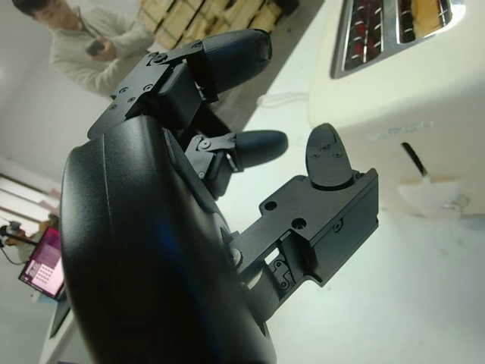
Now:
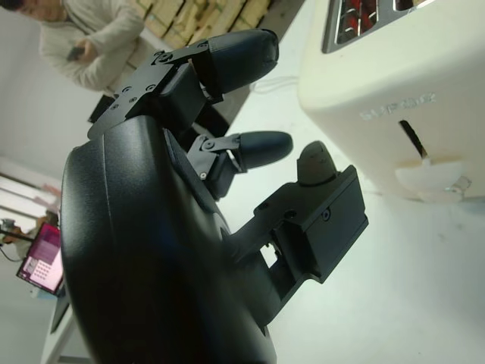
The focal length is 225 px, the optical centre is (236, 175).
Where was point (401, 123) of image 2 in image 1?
[403, 145]
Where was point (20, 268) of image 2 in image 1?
[23, 272]
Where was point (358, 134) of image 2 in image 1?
[364, 153]
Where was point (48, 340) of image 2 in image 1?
[47, 344]
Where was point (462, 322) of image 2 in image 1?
[461, 334]
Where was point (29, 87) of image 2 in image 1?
[41, 93]
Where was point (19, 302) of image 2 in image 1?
[19, 306]
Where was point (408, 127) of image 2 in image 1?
[409, 149]
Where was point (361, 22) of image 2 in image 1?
[367, 50]
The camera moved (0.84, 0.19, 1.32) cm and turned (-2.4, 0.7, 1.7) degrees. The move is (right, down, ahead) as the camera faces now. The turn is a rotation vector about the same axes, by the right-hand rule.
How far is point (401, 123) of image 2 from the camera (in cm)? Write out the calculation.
In image 1: (403, 145)
Lens distortion: small
Corrected for the turn = (403, 145) rotated by (2.4, -0.7, -1.7) degrees = (399, 131)
Disparity in y = 131 - 123 = 8 px, too small to triangulate
Depth by eye ≈ 13.6 cm
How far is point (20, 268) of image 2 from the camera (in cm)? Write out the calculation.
In image 1: (23, 272)
Lens distortion: small
Corrected for the turn = (23, 272) rotated by (2.4, -0.7, -1.7) degrees = (24, 268)
Disparity in x = 24 - 20 = 4 px, too small to triangulate
Depth by eye ≈ 103.2 cm
